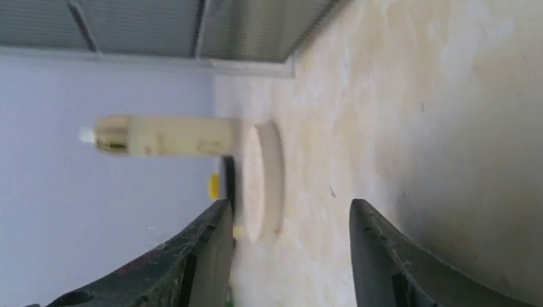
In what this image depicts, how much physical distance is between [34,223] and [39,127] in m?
0.163

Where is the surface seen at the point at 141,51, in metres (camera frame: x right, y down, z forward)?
(-0.066, -0.053, 0.239)

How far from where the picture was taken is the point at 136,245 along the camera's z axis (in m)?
0.791

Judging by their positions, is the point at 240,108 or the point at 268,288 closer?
the point at 268,288

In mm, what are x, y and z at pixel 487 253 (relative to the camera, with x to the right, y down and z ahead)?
(50, 23, 102)

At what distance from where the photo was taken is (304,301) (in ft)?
0.820

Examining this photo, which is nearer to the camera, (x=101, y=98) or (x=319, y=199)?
(x=319, y=199)

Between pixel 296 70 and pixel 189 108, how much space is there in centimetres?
62.1

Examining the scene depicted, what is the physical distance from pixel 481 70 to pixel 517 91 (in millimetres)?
14

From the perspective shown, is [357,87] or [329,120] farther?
[329,120]

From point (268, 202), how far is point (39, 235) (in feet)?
1.990

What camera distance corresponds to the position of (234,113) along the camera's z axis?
54.3 centimetres

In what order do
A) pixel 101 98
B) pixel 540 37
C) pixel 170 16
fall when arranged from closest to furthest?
pixel 540 37 → pixel 170 16 → pixel 101 98

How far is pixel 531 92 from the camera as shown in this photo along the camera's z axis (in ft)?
0.289

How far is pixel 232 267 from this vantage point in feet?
1.790

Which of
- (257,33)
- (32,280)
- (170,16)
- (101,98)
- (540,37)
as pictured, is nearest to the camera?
(540,37)

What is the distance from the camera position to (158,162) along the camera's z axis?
2.729 ft

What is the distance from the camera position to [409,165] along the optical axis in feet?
0.453

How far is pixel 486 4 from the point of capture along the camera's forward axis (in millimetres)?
102

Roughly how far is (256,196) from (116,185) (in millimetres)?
552

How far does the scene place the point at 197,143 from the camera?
475 millimetres

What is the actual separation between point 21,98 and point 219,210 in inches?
31.62

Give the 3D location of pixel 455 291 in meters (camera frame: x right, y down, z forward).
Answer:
(0.031, 0.023, 0.075)
